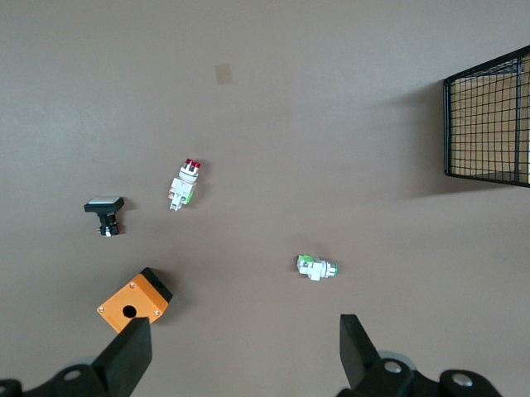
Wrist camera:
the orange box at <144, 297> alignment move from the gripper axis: 7.0 in left, 4.4 in down
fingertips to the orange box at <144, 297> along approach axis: 12.4 in
